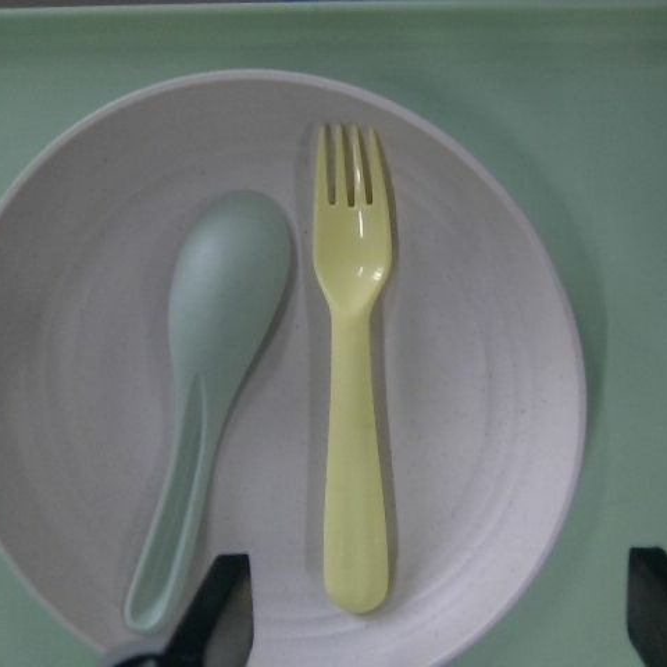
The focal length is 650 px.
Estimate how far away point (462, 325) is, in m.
0.21
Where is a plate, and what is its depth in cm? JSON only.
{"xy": [496, 417], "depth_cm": 21.8}
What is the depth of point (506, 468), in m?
0.22
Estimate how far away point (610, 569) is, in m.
0.23
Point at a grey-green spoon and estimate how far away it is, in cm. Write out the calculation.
Position in the image: (211, 375)
Endpoints: (143, 629), (252, 192)
Size in the image = √((252 - 143)² + (629 - 192)²) = 450 px
Physical size ≈ 15.6 cm
Depth = focal length · physical size / size in the image = 650 · 15.6 / 450 = 22.5 cm
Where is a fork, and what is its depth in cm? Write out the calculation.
Position in the image: (356, 417)
Endpoints: (353, 125), (353, 613)
Size in the image = 613 - 125 = 488 px
Physical size ≈ 16.4 cm
Depth = focal length · physical size / size in the image = 650 · 16.4 / 488 = 21.8 cm
